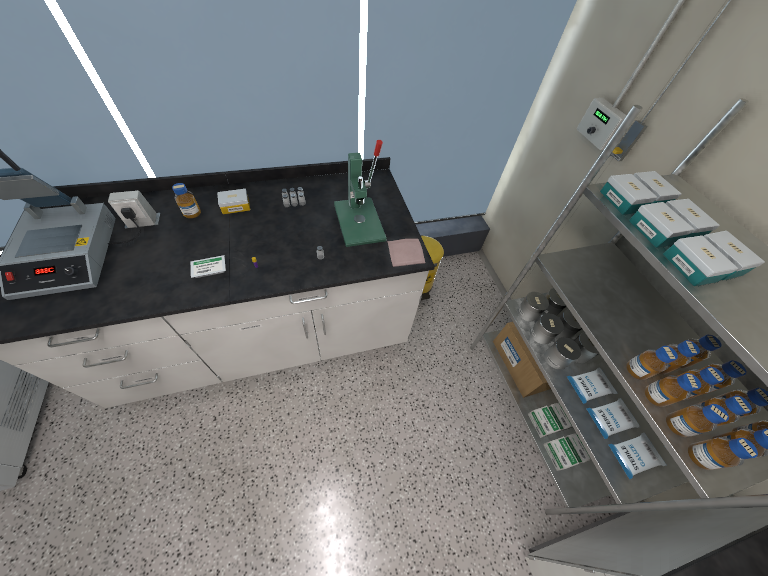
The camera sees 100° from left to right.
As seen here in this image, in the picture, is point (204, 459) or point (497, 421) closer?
point (204, 459)

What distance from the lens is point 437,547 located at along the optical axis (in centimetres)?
147.6

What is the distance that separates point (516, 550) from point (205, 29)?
249.4 centimetres

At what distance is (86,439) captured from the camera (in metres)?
1.615

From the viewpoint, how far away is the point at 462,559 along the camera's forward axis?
1458 millimetres

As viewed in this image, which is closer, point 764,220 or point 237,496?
point 764,220

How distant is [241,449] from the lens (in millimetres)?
1644

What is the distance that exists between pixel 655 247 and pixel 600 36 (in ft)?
3.479

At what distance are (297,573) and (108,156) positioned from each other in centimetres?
196.9

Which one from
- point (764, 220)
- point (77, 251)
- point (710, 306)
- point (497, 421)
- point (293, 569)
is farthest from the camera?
point (497, 421)

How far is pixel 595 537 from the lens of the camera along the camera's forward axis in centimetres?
132.9

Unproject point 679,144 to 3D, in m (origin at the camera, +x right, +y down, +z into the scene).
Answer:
(1.062, -0.516, 1.163)

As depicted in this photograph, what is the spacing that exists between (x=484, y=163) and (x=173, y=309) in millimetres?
1810

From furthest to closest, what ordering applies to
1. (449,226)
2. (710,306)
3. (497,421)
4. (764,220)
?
(449,226) > (497,421) > (764,220) > (710,306)

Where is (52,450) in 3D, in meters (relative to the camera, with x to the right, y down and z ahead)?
(-1.615, 0.792, 1.576)

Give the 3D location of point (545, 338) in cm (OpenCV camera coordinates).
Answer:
(73.3, 22.9, 146.8)

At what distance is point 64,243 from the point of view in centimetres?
114.2

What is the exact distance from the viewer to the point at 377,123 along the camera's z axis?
63.07 inches

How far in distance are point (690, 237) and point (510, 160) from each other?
53.97 inches

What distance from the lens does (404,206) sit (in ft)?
5.077

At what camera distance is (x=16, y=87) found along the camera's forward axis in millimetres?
1141

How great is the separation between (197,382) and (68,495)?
0.697 meters
